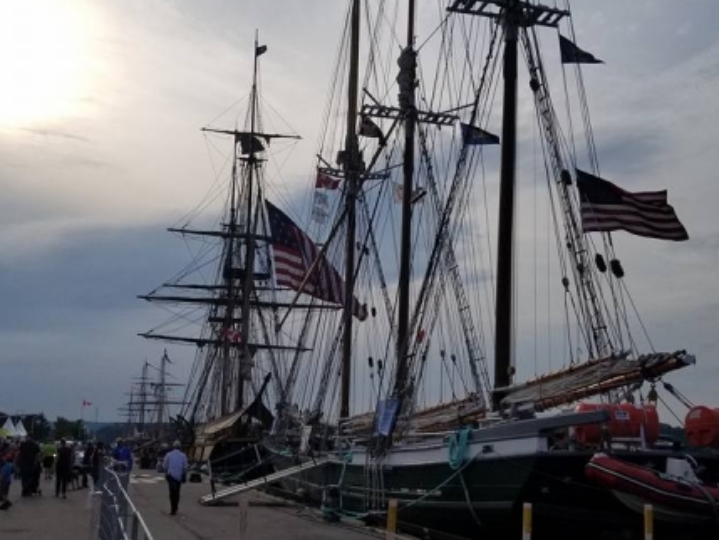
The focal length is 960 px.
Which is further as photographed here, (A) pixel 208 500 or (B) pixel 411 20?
(B) pixel 411 20

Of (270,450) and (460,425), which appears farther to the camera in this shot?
(270,450)

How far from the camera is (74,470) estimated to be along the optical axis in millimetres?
33045

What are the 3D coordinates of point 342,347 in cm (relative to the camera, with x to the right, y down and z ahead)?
(-62, 287, 3526)

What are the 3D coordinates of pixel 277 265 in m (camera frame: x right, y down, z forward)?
(-3.29, -0.16, 38.39)

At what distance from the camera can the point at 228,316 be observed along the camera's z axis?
2252 inches

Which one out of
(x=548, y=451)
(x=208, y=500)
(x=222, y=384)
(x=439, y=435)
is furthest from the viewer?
(x=222, y=384)

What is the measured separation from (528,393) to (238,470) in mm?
22431

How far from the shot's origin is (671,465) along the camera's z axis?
15317 mm

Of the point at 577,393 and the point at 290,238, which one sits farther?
the point at 290,238

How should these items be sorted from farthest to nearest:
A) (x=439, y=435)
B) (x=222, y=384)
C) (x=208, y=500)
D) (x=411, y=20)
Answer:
1. (x=222, y=384)
2. (x=411, y=20)
3. (x=208, y=500)
4. (x=439, y=435)

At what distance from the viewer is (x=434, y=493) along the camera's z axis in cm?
1916

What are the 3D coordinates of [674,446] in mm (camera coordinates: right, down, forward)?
(5610, 3153, 17178)

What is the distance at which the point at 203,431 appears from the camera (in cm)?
4299

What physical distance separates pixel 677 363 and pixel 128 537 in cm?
1130

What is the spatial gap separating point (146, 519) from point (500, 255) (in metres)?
9.68

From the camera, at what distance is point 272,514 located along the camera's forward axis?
23144 millimetres

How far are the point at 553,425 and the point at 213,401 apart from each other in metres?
49.9

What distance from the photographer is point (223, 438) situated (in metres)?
38.1

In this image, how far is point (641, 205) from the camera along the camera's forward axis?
18774mm

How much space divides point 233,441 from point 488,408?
19.5 m

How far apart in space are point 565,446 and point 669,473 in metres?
1.77

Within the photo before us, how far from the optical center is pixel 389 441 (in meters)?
21.6
